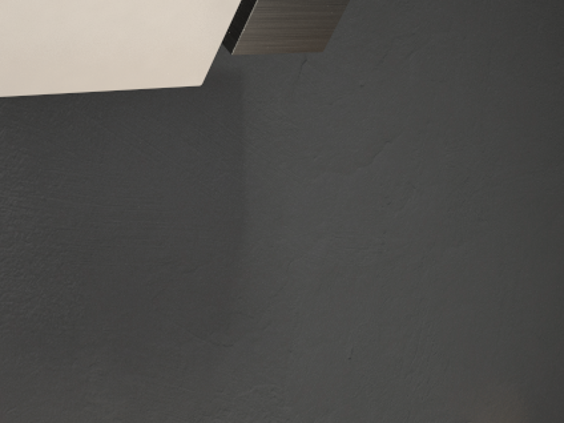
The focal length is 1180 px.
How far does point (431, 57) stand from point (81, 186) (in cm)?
36

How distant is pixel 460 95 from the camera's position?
1.03 metres

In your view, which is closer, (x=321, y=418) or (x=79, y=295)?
(x=79, y=295)

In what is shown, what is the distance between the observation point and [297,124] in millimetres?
903

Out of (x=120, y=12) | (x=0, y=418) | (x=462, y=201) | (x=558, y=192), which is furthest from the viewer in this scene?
(x=558, y=192)

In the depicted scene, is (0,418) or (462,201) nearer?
(0,418)

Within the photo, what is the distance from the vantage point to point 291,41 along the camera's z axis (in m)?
0.77

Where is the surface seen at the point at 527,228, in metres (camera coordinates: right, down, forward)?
(0.23, 0.02, 1.10)

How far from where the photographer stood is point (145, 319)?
824mm

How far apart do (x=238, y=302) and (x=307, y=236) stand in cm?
8

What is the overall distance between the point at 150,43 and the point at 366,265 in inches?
13.1

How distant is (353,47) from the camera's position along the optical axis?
0.94 meters

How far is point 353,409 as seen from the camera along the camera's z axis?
96 cm

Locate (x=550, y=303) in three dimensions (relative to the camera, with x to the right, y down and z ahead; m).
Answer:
(0.26, 0.09, 1.14)

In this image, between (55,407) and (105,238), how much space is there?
11cm

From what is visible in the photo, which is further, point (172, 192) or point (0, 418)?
point (172, 192)

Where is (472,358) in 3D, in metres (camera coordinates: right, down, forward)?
(0.17, 0.13, 1.06)

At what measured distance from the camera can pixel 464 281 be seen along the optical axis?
1.05 meters

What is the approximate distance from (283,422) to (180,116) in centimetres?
25

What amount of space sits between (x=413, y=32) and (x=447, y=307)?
0.80 feet

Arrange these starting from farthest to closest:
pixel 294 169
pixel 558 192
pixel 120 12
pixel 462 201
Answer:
1. pixel 558 192
2. pixel 462 201
3. pixel 294 169
4. pixel 120 12

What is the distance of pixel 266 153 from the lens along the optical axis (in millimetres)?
885

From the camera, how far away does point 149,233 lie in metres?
0.82
